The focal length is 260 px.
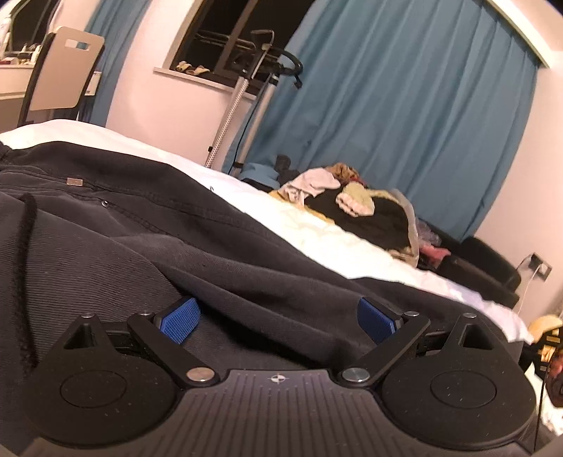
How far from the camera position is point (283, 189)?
1162 millimetres

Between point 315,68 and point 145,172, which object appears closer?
point 145,172

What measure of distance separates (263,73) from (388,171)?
0.930 metres

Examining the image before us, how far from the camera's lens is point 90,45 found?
666 millimetres

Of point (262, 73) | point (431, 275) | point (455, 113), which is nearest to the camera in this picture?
point (431, 275)

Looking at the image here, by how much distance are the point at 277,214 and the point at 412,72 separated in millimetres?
1431

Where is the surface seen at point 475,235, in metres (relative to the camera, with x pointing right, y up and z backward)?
(1.516, 0.014, -1.626)

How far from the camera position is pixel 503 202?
1.401 meters

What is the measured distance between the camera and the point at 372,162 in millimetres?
1469

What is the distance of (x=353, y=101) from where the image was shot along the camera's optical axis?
132.6 centimetres

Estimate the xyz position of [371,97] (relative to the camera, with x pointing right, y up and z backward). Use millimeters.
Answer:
(533, 797, -1304)

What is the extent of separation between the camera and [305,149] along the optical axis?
4.779ft

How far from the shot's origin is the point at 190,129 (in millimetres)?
1438

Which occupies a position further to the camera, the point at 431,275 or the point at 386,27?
the point at 386,27

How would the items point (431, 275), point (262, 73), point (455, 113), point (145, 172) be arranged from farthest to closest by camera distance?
point (455, 113), point (262, 73), point (431, 275), point (145, 172)

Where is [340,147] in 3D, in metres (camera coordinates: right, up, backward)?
(0.356, 0.512, -1.436)

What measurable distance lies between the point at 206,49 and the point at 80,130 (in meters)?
1.373

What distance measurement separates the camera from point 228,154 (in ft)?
4.072

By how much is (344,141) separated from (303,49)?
58.2 cm

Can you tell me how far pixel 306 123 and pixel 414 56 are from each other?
0.830 m

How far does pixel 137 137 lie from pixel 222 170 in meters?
0.725

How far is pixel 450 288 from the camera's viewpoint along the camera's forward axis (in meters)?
0.551
